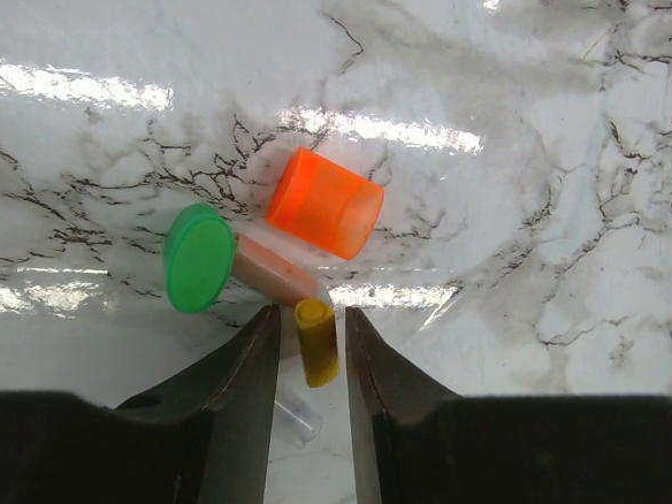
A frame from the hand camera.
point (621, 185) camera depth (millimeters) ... 201
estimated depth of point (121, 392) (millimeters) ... 140
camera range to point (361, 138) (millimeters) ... 153
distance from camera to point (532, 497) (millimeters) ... 30
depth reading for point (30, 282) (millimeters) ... 126
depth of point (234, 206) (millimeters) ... 142
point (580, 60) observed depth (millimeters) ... 179
